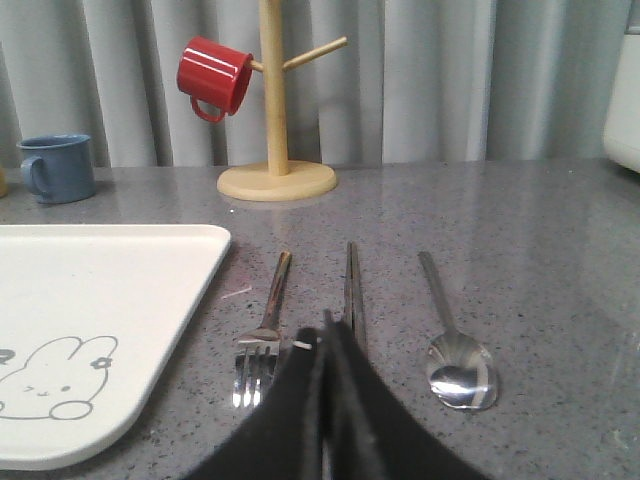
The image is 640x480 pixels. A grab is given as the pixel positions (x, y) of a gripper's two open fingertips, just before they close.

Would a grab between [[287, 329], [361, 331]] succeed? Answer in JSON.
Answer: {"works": false, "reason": "misses"}

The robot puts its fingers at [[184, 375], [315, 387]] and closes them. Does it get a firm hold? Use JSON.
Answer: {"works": false, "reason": "slips"}

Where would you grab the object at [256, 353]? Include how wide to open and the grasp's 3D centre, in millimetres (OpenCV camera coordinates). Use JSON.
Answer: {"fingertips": [[217, 361], [298, 359]], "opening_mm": 45, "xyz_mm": [-32, 73, 274]}

